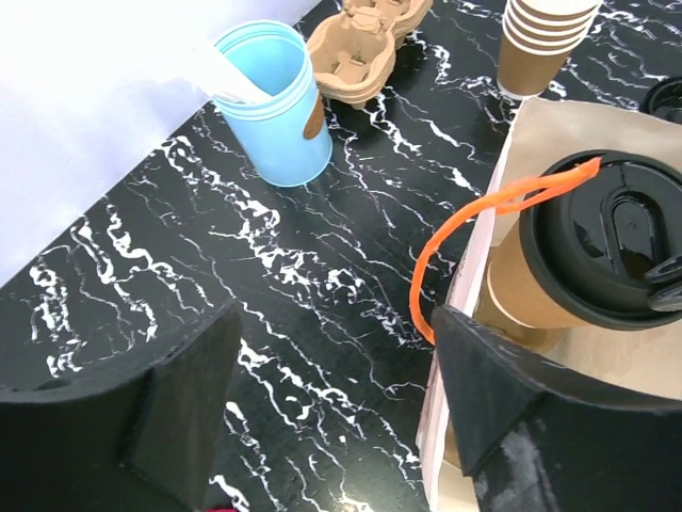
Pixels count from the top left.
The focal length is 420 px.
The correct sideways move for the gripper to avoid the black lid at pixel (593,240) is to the left.
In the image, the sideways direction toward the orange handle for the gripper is right.
